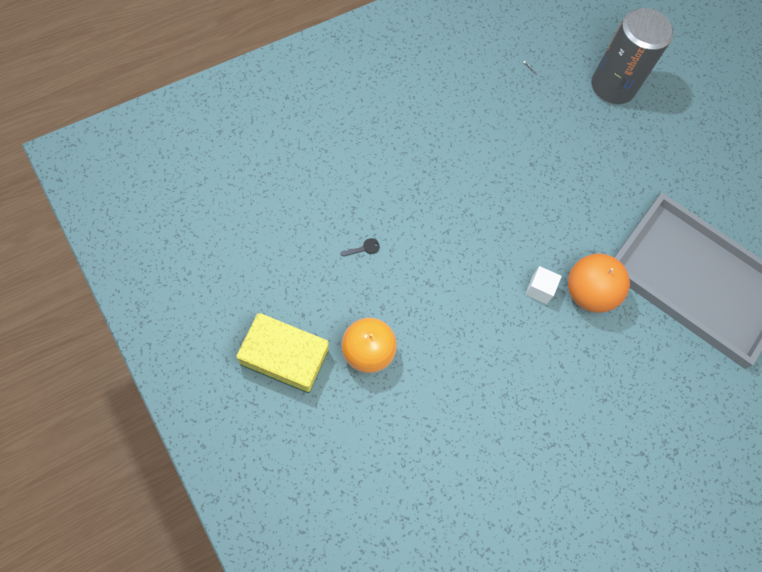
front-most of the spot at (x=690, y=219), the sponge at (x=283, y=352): the sponge at (x=283, y=352)
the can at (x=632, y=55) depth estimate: 888 millimeters
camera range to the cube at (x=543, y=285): 837 millimeters
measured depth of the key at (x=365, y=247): 867 millimeters
